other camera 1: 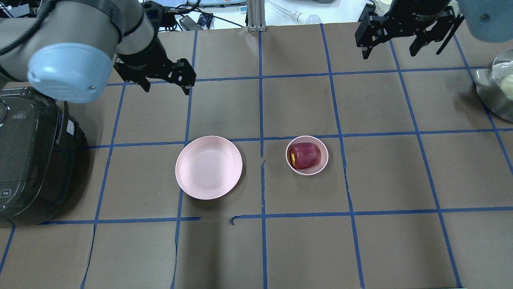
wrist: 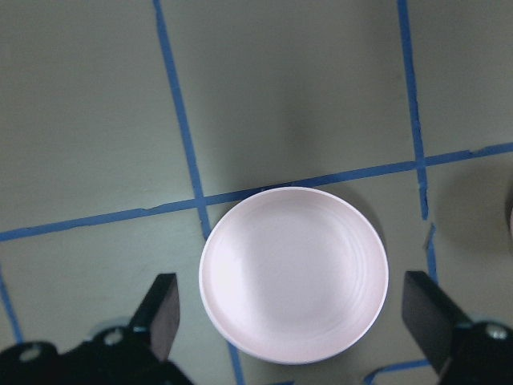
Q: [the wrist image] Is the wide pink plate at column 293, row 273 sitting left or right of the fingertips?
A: right
